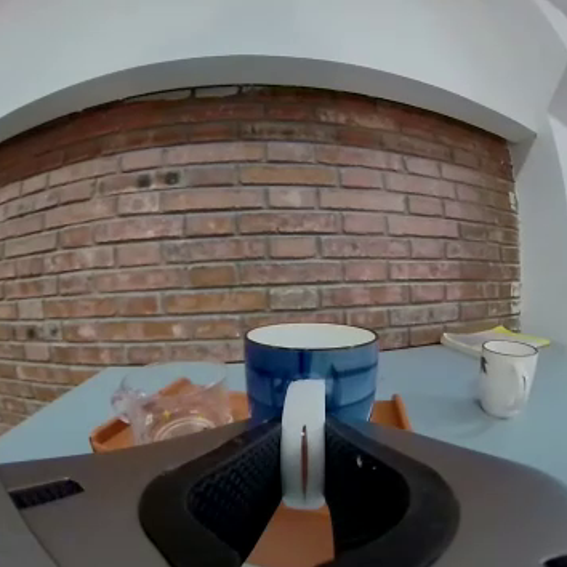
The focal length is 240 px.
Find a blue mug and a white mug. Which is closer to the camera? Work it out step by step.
Blue mug: pixel (281, 353), depth ≈ 11.5 cm
White mug: pixel (508, 362), depth ≈ 24.4 cm
Comparison: 11.5 < 24.4
Closer: blue mug
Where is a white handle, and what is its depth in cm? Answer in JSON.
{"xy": [301, 450], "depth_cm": 9.1}
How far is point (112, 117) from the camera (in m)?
0.436
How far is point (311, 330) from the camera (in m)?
0.154
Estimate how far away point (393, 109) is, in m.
0.548
